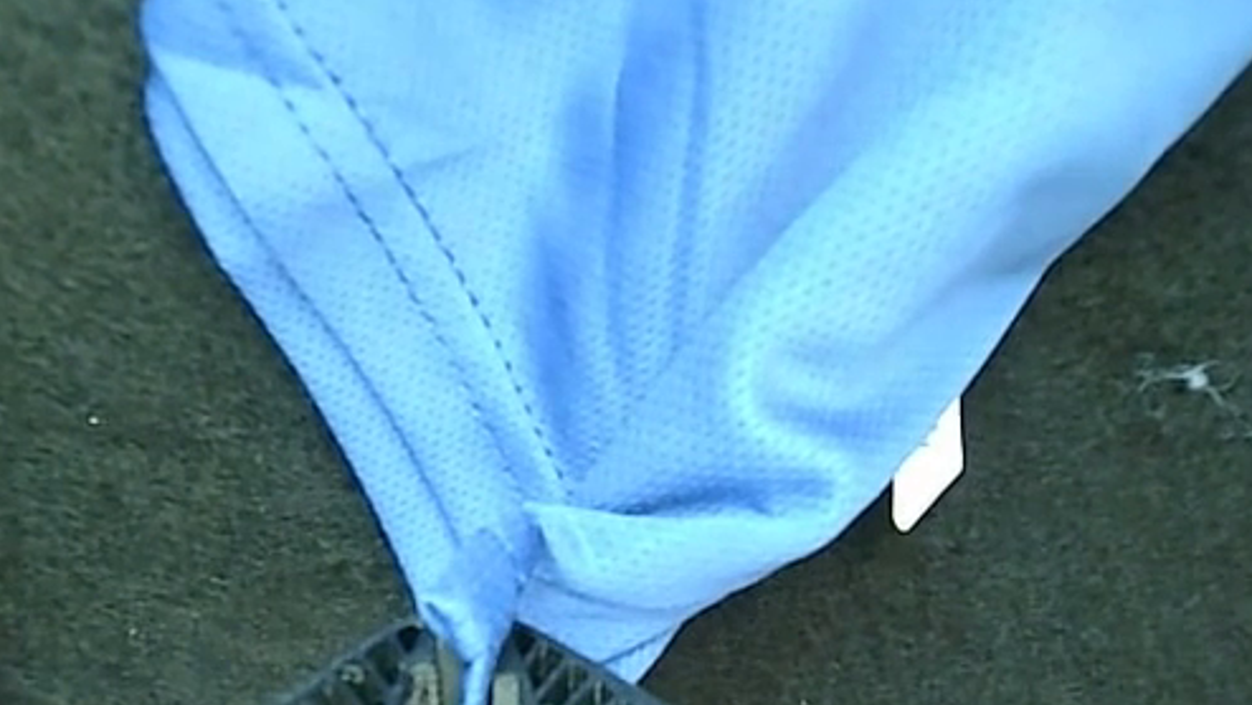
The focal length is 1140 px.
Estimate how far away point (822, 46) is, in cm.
13.1
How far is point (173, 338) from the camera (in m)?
0.175
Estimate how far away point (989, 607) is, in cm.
15.8
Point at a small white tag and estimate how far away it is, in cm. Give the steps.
Location: (936, 480)
Edges: (893, 519), (961, 430)
Size in pixels = √((961 - 893)² + (519 - 430)²) = 112 px
Physical size ≈ 1.5 cm
Distance = focal length · physical size / size in pixels = 1140 · 1.5 / 112 = 15.3 cm
